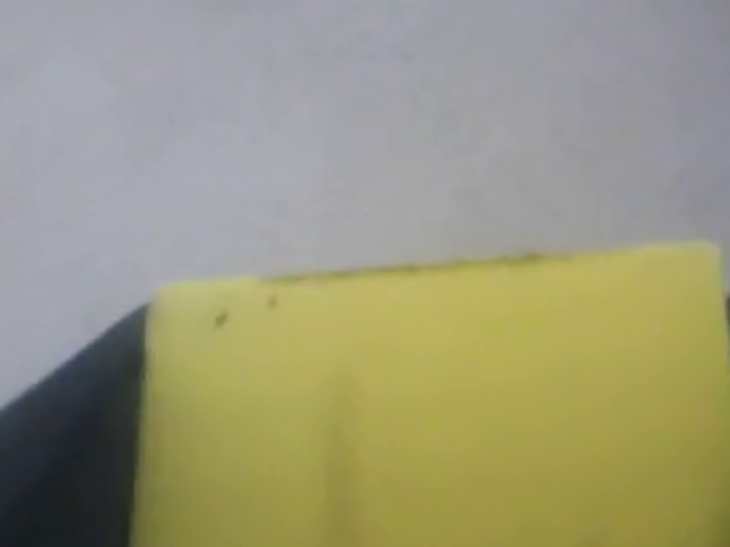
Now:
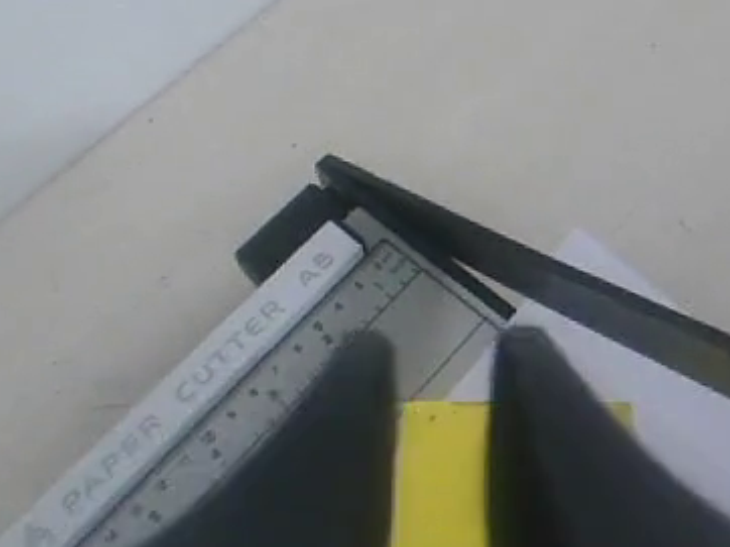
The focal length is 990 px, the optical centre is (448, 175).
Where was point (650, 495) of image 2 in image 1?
on the gripper
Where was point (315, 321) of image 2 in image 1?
out of view
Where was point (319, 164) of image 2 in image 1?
out of view
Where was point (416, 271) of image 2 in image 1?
out of view
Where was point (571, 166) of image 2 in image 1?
out of view
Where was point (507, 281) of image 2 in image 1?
out of view
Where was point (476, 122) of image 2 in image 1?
out of view
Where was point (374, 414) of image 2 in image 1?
on the gripper
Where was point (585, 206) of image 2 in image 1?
out of view
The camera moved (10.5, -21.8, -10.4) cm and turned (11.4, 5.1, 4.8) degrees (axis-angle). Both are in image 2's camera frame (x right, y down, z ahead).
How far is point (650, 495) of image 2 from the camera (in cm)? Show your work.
Match in image 1: it moves with the camera, so can't triangulate
Depth ≈ 7.9 cm
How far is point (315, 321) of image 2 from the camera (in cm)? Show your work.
Match in image 1: out of view, so can't triangulate
Depth ≈ 34.6 cm
